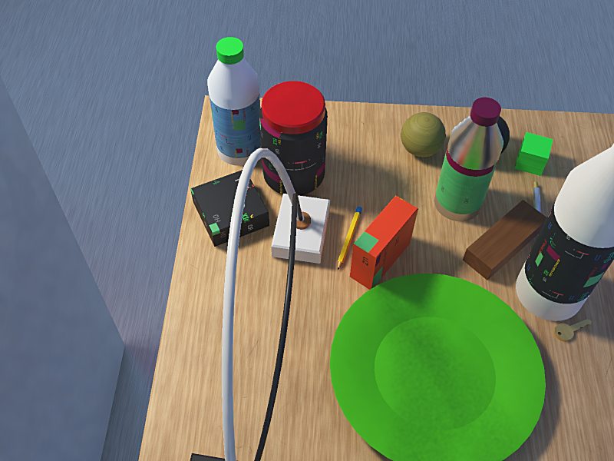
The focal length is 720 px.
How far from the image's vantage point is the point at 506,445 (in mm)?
708

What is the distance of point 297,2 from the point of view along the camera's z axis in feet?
7.98

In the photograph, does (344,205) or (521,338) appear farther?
(344,205)

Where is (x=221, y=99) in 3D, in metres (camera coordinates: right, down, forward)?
(-0.099, -0.151, 0.829)

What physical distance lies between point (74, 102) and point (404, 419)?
1.73 metres

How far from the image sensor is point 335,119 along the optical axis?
0.97 meters

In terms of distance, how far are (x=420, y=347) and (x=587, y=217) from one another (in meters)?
0.23

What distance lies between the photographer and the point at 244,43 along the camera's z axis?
2315 mm

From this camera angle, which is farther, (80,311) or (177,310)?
(80,311)

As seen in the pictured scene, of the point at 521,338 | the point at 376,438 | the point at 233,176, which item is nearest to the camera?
the point at 376,438

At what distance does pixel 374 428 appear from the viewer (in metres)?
0.72

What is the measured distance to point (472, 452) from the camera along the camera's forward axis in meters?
0.71

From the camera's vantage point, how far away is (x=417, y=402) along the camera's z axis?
2.442 ft

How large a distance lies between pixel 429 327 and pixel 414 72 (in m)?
1.59

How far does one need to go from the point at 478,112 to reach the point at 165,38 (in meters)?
1.77

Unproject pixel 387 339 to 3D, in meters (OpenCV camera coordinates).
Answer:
(0.087, 0.118, 0.784)

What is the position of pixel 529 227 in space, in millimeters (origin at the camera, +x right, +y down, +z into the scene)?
(260, -3, 844)

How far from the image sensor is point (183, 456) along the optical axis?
71.4cm

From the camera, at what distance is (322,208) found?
2.807ft

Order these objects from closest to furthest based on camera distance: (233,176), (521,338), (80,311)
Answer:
1. (521,338)
2. (233,176)
3. (80,311)

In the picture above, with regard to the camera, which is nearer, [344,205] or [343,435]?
[343,435]

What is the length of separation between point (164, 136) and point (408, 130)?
1.31 m

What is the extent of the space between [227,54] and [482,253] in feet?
1.19
